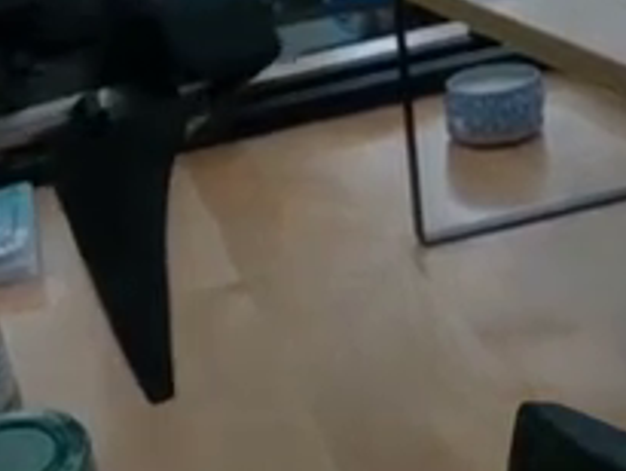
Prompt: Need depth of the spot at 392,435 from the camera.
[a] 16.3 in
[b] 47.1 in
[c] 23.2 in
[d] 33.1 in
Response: [a] 16.3 in

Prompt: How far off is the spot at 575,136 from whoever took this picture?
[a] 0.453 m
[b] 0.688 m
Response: [b] 0.688 m

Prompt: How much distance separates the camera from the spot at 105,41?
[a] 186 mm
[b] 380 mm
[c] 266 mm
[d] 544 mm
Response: [c] 266 mm

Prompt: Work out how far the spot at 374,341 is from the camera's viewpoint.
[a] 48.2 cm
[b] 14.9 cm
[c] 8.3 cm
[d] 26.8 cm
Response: [a] 48.2 cm

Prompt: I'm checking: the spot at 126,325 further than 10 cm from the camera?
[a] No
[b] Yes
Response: [b] Yes

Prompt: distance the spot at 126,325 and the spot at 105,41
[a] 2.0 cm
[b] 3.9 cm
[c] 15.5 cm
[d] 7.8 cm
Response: [d] 7.8 cm

